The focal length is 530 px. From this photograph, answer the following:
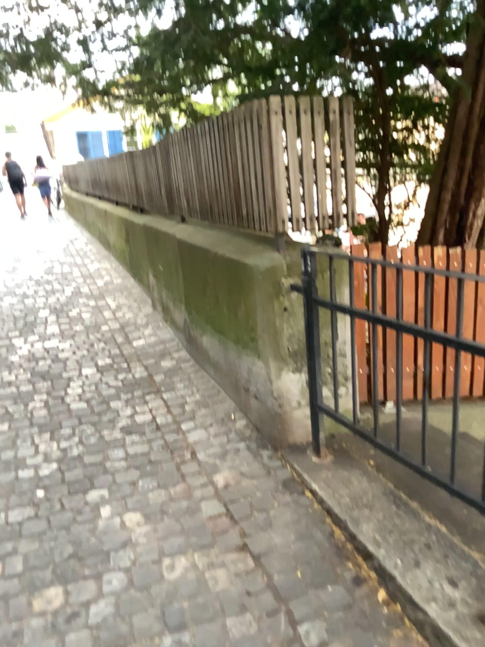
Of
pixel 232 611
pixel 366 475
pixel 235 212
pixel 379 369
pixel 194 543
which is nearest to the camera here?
pixel 232 611

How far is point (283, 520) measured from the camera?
2.12m

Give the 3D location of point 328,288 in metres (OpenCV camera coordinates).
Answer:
(0.38, -0.15, 2.40)

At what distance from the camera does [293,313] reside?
98.4 inches

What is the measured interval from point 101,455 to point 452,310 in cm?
189

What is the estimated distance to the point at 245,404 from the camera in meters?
2.89

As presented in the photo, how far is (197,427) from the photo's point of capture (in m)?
2.85

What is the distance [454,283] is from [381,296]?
524mm

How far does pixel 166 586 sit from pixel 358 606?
64cm

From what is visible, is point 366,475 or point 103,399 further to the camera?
point 103,399

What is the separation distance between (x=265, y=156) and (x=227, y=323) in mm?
919

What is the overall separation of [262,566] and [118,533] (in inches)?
23.1

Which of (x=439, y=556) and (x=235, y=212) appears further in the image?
(x=235, y=212)

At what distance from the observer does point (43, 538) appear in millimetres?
2068

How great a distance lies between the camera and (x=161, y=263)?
4309 millimetres

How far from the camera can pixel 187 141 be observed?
3475 millimetres

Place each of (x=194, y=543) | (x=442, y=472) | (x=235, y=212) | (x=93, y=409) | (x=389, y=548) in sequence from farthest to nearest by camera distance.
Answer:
(x=93, y=409), (x=235, y=212), (x=442, y=472), (x=194, y=543), (x=389, y=548)

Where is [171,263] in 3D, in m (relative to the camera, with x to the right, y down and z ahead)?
(-0.53, -0.43, 3.92)

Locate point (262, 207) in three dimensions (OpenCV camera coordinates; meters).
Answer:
(0.09, -0.53, 2.50)

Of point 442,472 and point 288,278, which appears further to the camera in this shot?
point 288,278

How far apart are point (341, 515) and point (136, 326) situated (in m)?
2.94

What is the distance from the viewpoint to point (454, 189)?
3016 millimetres

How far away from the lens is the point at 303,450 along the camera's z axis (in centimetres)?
257
